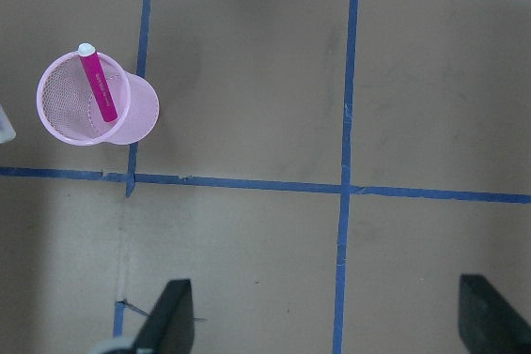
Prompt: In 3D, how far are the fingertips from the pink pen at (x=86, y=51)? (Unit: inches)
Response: 12.8 inches

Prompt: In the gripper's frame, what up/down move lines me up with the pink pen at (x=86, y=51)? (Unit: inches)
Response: 4.0 inches up

